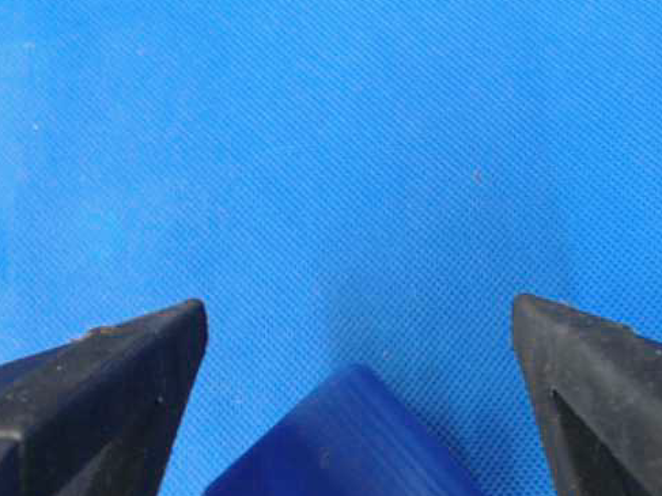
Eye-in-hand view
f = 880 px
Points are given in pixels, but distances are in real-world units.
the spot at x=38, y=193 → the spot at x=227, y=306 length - 51 millimetres
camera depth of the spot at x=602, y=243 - 187 millimetres
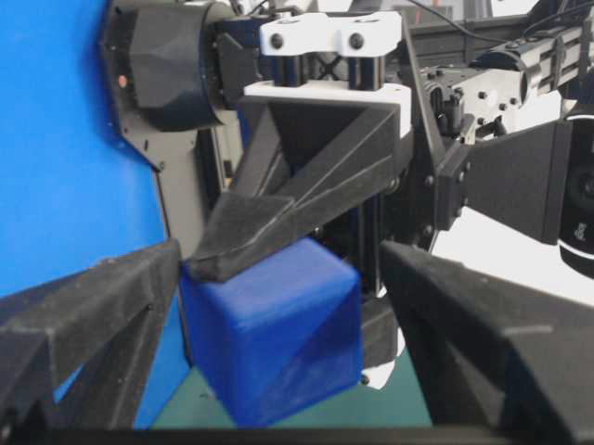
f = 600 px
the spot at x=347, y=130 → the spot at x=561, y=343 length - 120 millimetres
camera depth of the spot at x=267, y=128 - 205 millimetres
